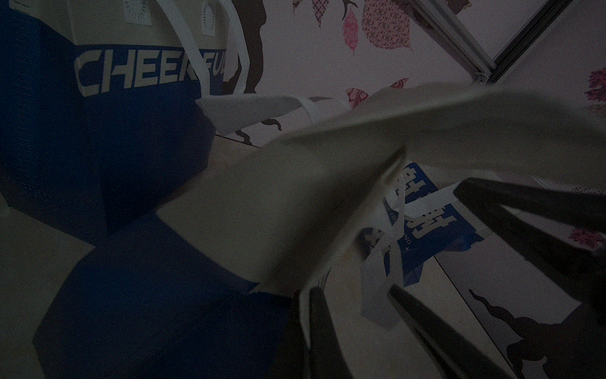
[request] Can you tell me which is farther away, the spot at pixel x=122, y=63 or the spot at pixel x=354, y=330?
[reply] The spot at pixel x=354, y=330.
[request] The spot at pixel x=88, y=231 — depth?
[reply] 20.5 centimeters.
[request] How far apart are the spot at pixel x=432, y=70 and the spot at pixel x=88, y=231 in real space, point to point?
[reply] 73.9 centimeters.
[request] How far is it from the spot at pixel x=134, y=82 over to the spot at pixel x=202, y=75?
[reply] 5.7 centimeters.
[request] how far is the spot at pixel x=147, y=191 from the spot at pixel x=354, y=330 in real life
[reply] 32.4 centimeters.
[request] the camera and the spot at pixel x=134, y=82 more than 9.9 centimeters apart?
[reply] Yep.
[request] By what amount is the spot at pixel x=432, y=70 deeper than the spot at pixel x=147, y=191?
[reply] 34.1 centimeters.
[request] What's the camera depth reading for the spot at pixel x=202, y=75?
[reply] 20.5 centimeters.
